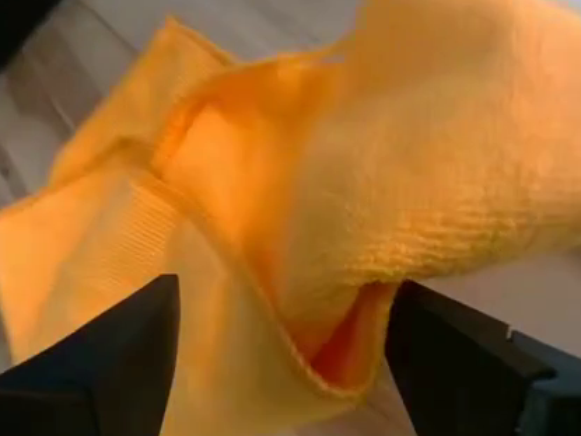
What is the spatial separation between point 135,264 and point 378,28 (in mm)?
117

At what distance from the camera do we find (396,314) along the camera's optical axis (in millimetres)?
97

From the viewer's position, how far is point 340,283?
9.8 cm

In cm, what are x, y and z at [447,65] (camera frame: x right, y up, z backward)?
(3.6, 3.6, -11.1)

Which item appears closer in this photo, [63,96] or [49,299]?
[49,299]

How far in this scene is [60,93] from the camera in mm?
262

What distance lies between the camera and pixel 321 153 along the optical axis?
12.7 centimetres

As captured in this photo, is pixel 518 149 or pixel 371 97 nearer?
pixel 518 149

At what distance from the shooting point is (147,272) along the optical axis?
0.541ft

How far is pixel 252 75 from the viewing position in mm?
175

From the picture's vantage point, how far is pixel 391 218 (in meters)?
0.096

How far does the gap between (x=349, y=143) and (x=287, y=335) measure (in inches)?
2.02

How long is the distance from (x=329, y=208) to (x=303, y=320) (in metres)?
0.027

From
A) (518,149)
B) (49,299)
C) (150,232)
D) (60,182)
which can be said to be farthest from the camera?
(60,182)

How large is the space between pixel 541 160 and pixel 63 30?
293 millimetres

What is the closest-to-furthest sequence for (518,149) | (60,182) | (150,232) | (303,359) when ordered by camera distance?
(518,149), (303,359), (150,232), (60,182)

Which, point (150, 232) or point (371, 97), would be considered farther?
point (150, 232)

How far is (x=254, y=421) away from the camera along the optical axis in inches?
5.16

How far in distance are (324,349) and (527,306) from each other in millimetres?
79

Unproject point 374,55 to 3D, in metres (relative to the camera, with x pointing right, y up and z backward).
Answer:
(0.025, 0.049, -0.141)

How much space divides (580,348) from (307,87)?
0.405 feet

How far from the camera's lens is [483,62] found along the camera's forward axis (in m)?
0.101

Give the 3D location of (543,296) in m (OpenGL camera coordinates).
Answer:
(0.080, -0.025, -0.153)
